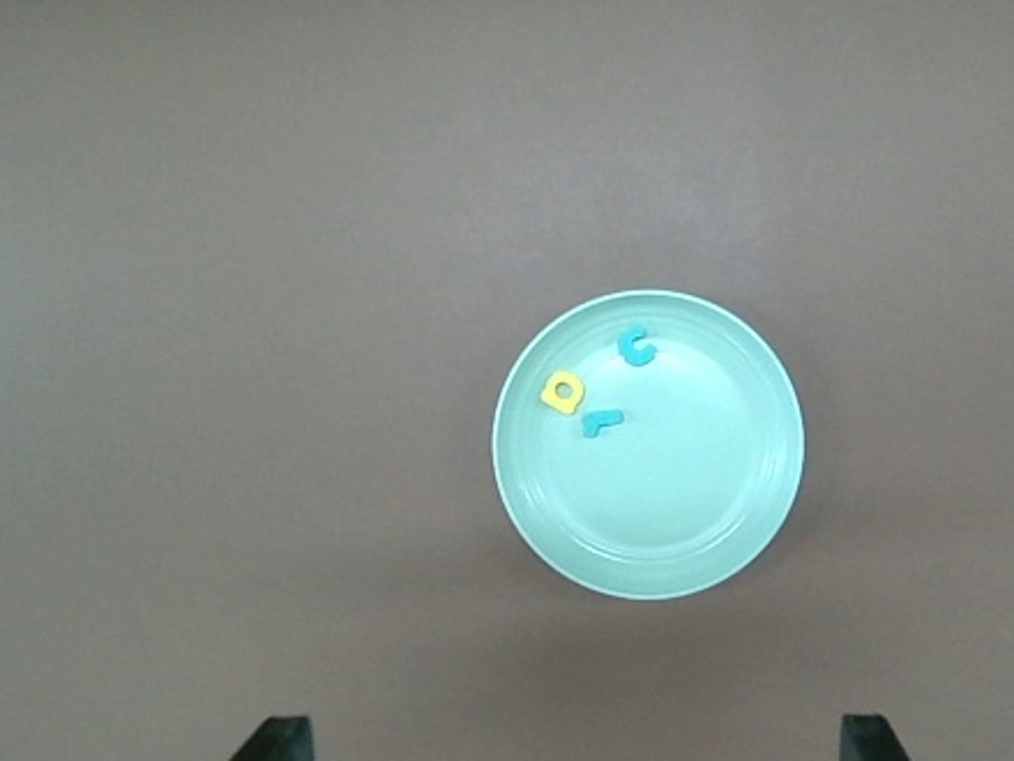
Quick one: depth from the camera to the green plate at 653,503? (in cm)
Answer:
~58.7 cm.
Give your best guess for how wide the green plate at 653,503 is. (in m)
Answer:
~0.196 m.
